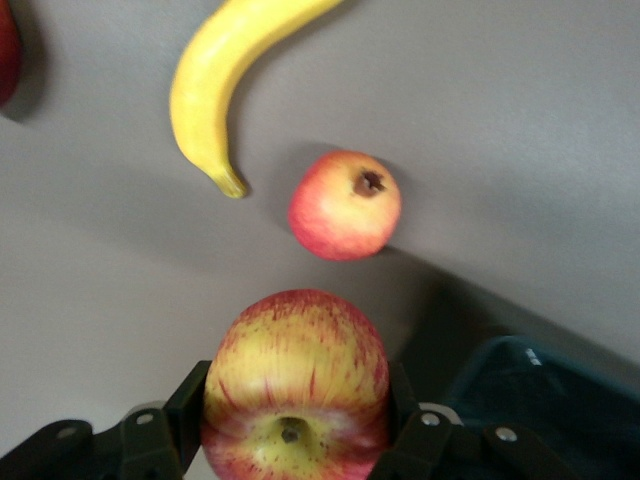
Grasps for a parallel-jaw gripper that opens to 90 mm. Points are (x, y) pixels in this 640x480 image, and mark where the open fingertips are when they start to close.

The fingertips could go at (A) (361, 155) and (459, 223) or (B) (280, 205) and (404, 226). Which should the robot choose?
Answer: B

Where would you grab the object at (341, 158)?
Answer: [[280, 195], [407, 216]]

